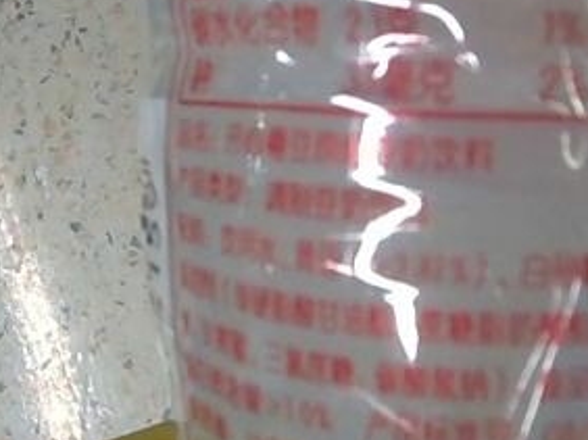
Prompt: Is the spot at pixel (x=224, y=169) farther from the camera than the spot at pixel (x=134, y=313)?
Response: nope

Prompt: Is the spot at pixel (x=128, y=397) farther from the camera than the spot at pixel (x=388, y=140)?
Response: yep

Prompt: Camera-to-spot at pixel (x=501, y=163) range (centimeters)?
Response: 5.4 cm

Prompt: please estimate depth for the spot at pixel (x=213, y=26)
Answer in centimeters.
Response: 6.3 cm

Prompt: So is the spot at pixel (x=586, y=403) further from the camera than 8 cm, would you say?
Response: nope

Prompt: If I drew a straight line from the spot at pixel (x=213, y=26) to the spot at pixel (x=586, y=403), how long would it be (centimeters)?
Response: 3.9 cm

